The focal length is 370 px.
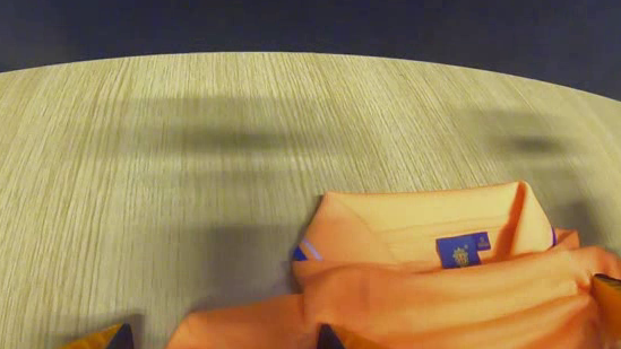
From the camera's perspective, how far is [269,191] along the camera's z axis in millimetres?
240

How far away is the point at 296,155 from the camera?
0.265 metres

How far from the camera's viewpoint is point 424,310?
19.3 cm

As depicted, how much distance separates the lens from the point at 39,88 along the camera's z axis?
0.862 feet

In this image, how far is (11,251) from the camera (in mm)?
171

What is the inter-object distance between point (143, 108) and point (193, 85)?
52 mm

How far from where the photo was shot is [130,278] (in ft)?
0.601

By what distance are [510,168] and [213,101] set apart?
0.278 meters

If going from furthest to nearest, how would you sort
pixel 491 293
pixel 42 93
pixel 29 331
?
pixel 42 93
pixel 491 293
pixel 29 331

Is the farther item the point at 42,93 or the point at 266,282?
the point at 42,93

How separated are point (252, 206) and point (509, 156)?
253 millimetres

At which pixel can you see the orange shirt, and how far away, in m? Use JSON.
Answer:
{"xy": [406, 326], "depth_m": 0.186}

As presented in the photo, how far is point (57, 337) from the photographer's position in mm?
149

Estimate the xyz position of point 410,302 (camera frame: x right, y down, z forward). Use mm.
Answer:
(62, 82, 195)

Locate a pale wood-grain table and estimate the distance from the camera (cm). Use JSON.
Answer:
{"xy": [135, 157], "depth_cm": 23.6}

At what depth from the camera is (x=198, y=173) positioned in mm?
237

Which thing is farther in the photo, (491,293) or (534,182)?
(534,182)

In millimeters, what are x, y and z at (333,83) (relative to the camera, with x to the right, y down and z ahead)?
(23, -95, 325)

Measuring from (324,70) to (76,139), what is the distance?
23.2cm
